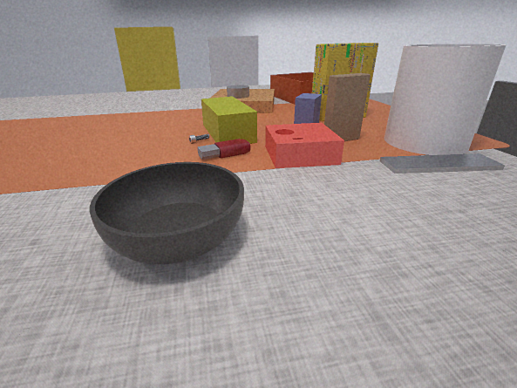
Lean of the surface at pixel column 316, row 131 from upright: 90 deg
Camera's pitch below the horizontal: 30 deg
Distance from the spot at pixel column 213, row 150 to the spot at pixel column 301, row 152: 0.082 m
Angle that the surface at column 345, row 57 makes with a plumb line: 0 deg
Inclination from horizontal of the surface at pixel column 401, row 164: 1 deg
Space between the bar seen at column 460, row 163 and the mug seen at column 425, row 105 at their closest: 0.006 m
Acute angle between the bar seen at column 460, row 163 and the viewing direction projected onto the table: 85 deg
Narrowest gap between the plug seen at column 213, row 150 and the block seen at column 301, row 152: 0.018 m
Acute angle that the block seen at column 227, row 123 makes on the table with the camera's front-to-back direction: 21 deg
